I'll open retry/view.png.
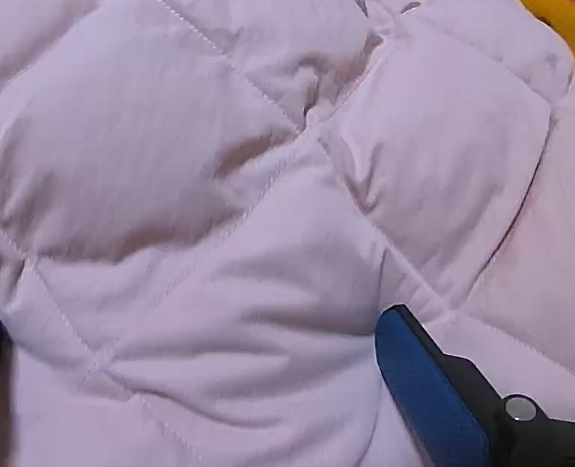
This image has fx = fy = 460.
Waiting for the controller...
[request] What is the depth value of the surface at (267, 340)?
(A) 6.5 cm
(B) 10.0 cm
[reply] (B)
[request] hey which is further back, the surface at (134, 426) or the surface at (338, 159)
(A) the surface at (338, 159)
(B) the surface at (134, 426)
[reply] (A)
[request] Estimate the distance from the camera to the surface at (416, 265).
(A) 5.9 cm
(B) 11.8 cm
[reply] (B)
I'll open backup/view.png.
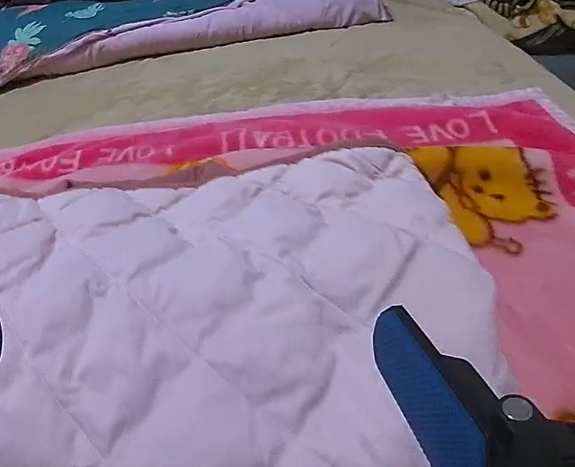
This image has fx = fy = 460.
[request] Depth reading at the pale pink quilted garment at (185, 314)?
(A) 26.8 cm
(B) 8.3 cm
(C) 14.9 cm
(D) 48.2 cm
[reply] (A)
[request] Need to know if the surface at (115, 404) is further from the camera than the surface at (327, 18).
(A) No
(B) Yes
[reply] (A)
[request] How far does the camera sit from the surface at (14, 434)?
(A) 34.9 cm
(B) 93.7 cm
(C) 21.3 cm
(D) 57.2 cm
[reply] (C)
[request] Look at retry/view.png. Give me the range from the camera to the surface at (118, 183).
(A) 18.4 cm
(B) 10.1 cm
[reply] (B)
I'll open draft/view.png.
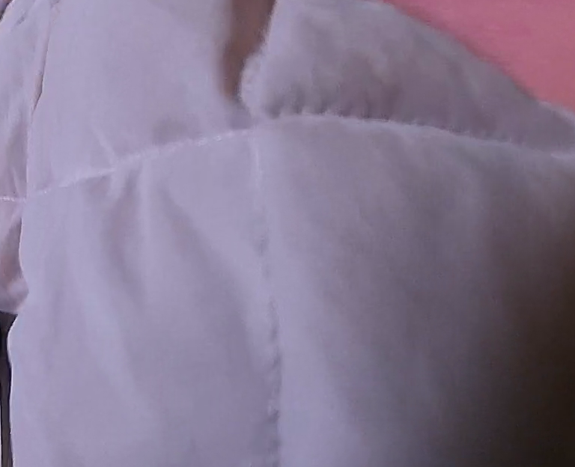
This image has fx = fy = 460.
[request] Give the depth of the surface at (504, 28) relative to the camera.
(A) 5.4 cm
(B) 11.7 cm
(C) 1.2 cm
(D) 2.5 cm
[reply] (B)
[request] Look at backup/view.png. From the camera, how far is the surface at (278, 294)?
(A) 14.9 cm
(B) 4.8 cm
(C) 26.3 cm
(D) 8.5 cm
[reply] (C)
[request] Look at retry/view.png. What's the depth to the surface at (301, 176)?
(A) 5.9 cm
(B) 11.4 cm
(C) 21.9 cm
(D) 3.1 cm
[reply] (B)
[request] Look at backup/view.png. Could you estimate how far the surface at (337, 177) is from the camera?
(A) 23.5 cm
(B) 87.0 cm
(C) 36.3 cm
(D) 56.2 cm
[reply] (C)
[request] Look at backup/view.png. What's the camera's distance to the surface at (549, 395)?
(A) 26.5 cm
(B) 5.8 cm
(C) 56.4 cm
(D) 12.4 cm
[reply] (A)
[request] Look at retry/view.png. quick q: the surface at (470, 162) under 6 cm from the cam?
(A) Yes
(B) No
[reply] (B)
